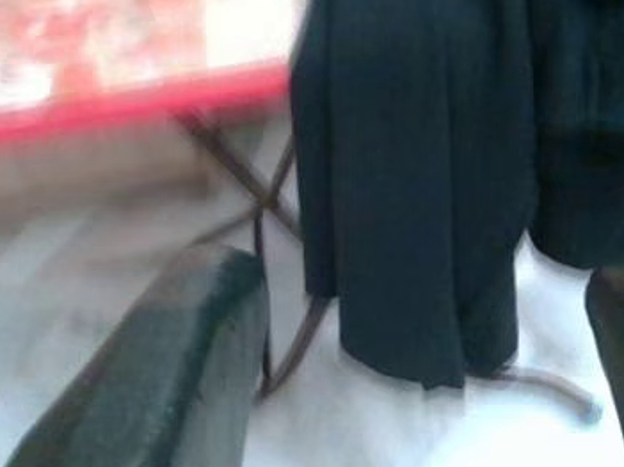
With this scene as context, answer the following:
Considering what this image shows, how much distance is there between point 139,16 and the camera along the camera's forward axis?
0.414m

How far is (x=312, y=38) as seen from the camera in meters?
0.328

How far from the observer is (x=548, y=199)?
1.108 feet

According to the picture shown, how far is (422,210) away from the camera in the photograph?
1.109 ft

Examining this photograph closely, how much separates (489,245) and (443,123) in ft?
0.236

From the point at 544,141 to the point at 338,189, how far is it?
9.9 cm

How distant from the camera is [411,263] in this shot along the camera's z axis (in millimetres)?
356

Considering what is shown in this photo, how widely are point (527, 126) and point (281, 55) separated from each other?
126 millimetres

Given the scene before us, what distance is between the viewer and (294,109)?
336mm

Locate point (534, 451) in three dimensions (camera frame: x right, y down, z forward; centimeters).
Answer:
(29.6, 29.2, 92.9)

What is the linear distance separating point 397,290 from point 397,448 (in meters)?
0.654

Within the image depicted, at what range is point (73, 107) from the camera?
13.41 inches

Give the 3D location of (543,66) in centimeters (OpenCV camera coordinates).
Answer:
(10.0, -7.2, 30.2)

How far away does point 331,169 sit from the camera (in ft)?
1.147

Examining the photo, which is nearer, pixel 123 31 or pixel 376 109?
pixel 376 109

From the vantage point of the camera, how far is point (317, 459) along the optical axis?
3.172ft

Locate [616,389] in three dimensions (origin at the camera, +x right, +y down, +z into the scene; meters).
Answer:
(0.041, 0.021, 0.092)

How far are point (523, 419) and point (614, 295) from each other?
94.6cm

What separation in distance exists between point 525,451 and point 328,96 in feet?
2.464
